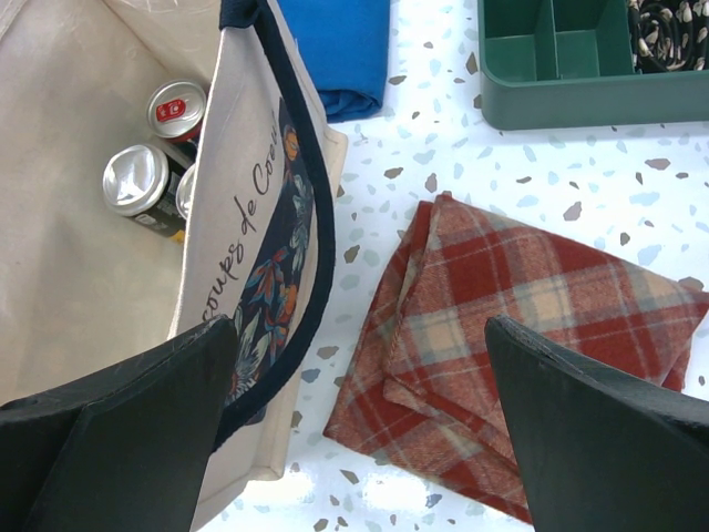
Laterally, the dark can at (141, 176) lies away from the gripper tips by 6 inches to the left.
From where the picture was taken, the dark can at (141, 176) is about 12 inches away.
